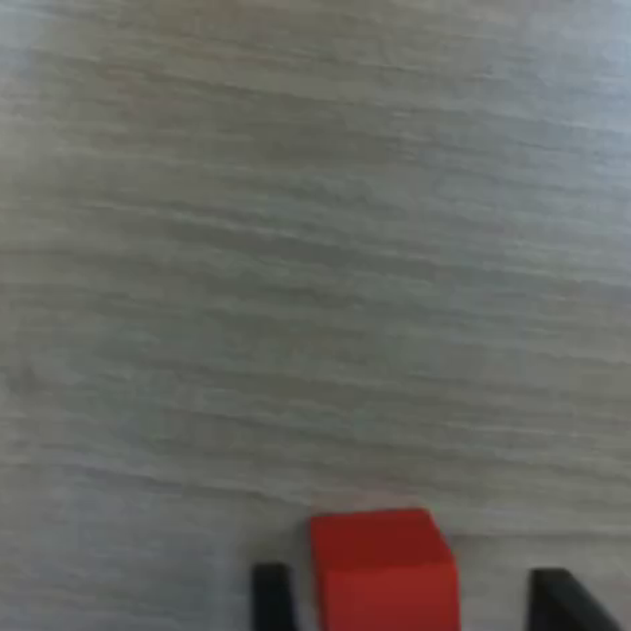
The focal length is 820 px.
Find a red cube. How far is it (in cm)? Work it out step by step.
Pixel: (385, 564)
Edges: (317, 586), (457, 575)
Size in the image = √((457 − 317)² + (586 − 575)²) = 140 px
True size ≈ 2.5 cm
Distance = focal length × true size / size in the image = 820 × 2.5 / 140 = 14.6 cm
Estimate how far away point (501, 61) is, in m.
0.160
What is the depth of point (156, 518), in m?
0.175
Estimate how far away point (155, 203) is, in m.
0.163
